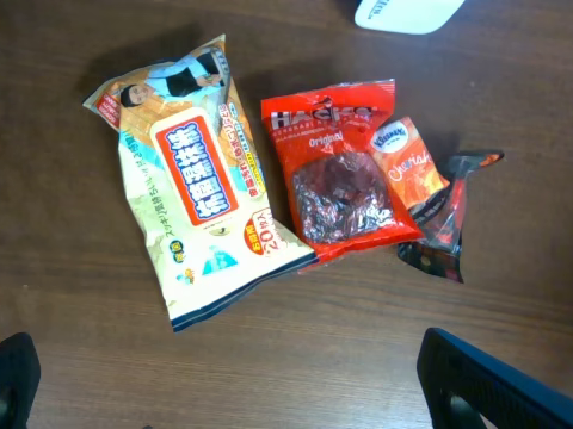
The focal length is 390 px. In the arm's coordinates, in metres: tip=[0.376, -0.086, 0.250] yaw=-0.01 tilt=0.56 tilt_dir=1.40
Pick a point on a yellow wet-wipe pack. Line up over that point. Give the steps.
Yellow wet-wipe pack: pixel (221, 246)
Where the gripper would land: (202, 280)
Gap right in the image: about 0.016 m
Gap up in the image: about 0.030 m
Image right, in the arm's axes = (cos(yaw), sin(yaw)) = (cos(-0.01), sin(-0.01)) = (1.000, -0.010)
Image up, in the arm's axes = (-sin(yaw), cos(yaw)) = (0.010, 1.000)
Move = gap right * image right + gap up * image up = 0.016 * (1.000, -0.010) + 0.030 * (0.010, 1.000) = (0.016, 0.030) m
Goal = tip + move = (0.376, -0.086) + (0.016, 0.030) = (0.392, -0.056) m
Length of the move = sqrt(0.016^2 + 0.030^2) = 0.034 m
Lined up to begin with (within 0.02 m)? 0.034 >= 0.02, so no
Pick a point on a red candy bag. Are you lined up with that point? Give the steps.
Red candy bag: pixel (351, 215)
Where the gripper would land: (202, 280)
Gap right in the image: about 0.123 m
Gap up in the image: about 0.056 m
Image right, in the arm's axes = (cos(yaw), sin(yaw)) = (cos(-0.01), sin(-0.01)) = (1.000, -0.010)
Image up, in the arm's axes = (-sin(yaw), cos(yaw)) = (0.010, 1.000)
Move = gap right * image right + gap up * image up = 0.123 * (1.000, -0.010) + 0.056 * (0.010, 1.000) = (0.124, 0.055) m
Goal = tip + move = (0.376, -0.086) + (0.124, 0.055) = (0.500, -0.031) m
Length of the move = sqrt(0.124^2 + 0.055^2) = 0.136 m
Lined up (within 0.02 m)? 0.136 >= 0.02, so no
